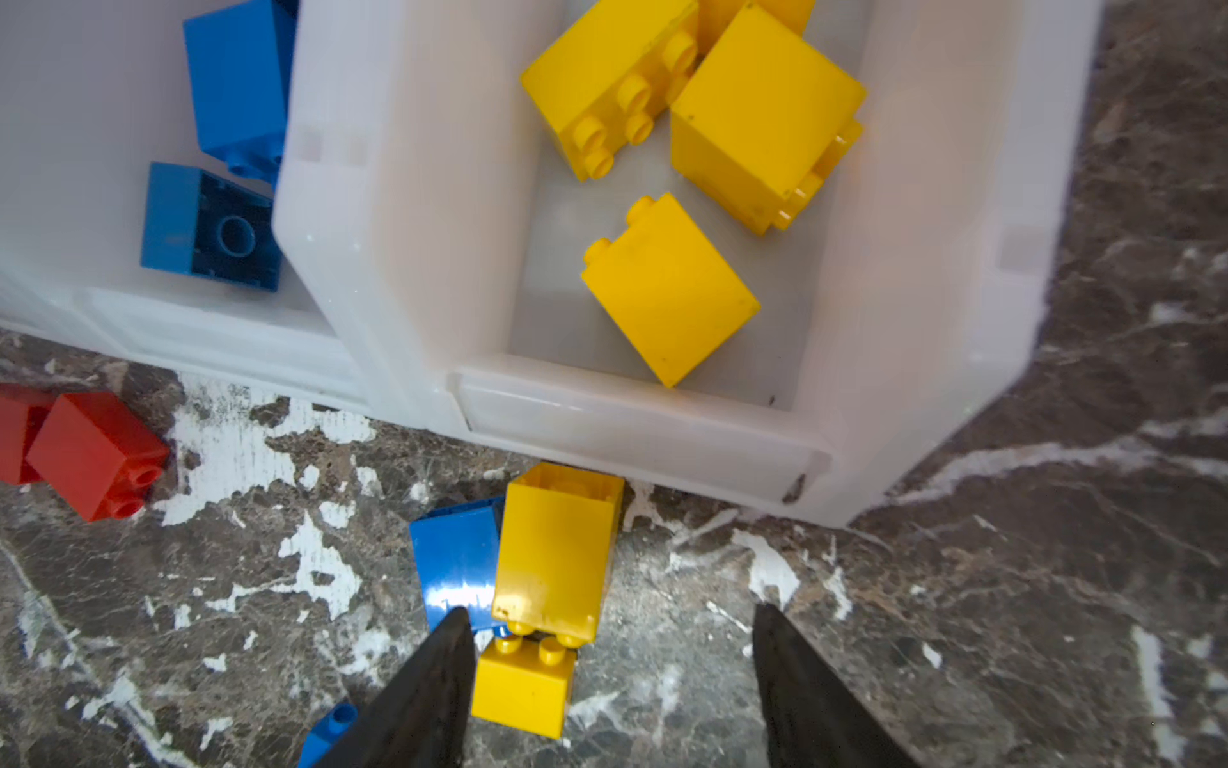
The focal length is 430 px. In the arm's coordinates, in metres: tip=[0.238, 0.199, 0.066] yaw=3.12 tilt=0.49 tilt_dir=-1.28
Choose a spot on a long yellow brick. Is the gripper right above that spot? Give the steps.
Long yellow brick: pixel (554, 552)
Where the gripper would land: (633, 536)
Offset right in the image ≈ -0.019 m
Offset up in the image ≈ 0.005 m (measured in the arm's xy plane; from this camera angle, the point appears below the landing spot)
Image right, in the arm's axes = (cos(yaw), sin(yaw)) = (cos(3.12), sin(3.12)) = (-1.000, 0.022)
Image up, in the arm's axes = (-sin(yaw), cos(yaw)) = (-0.022, -1.000)
Move = offset right × image right + offset up × image up = -0.019 × (-1.000, 0.022) + 0.005 × (-0.022, -1.000) = (0.019, -0.005) m
Target = tip + move = (0.238, 0.199) + (0.019, -0.005) = (0.257, 0.194) m
Length of the move = √(0.019² + (-0.005)²) = 0.01965 m
Lined up (within 0.02 m)? 0.01965 < 0.02, so yes
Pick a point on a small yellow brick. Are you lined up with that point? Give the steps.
Small yellow brick: pixel (526, 685)
Where the gripper would land: (633, 536)
Offset right in the image ≈ -0.035 m
Offset up in the image ≈ -0.044 m
Image right, in the arm's axes = (cos(yaw), sin(yaw)) = (cos(3.12), sin(3.12)) = (-1.000, 0.022)
Image up, in the arm's axes = (-sin(yaw), cos(yaw)) = (-0.022, -1.000)
Move = offset right × image right + offset up × image up = -0.035 × (-1.000, 0.022) + (-0.044) × (-0.022, -1.000) = (0.036, 0.043) m
Target = tip + move = (0.238, 0.199) + (0.036, 0.043) = (0.274, 0.242) m
Length of the move = √(0.036² + 0.043²) = 0.056 m
Lined up (within 0.02 m)? 0.056 ≥ 0.02, so no
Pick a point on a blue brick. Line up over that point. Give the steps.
Blue brick: pixel (456, 565)
Where the gripper would land: (633, 536)
Offset right in the image ≈ -0.059 m
Offset up in the image ≈ -0.007 m
Image right, in the arm's axes = (cos(yaw), sin(yaw)) = (cos(3.12), sin(3.12)) = (-1.000, 0.022)
Image up, in the arm's axes = (-sin(yaw), cos(yaw)) = (-0.022, -1.000)
Move = offset right × image right + offset up × image up = -0.059 × (-1.000, 0.022) + (-0.007) × (-0.022, -1.000) = (0.059, 0.006) m
Target = tip + move = (0.238, 0.199) + (0.059, 0.006) = (0.297, 0.205) m
Length of the move = √(0.059² + 0.006²) = 0.059 m
Lined up to begin with (within 0.02 m)? 0.059 ≥ 0.02, so no
